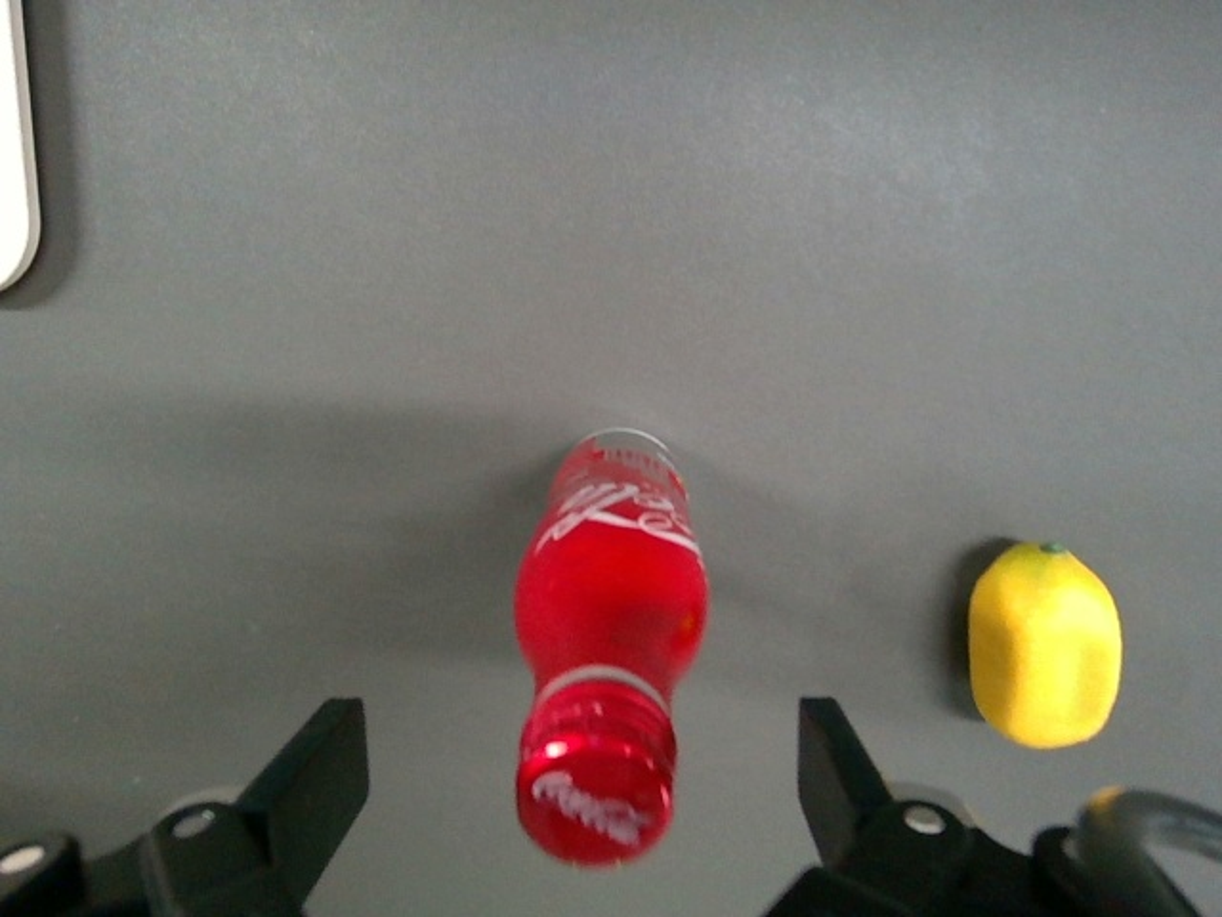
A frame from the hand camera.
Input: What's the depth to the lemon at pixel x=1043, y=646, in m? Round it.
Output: I'd estimate 0.26 m.
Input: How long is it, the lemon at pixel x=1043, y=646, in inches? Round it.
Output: I'd put the lemon at pixel x=1043, y=646 at 3 in.
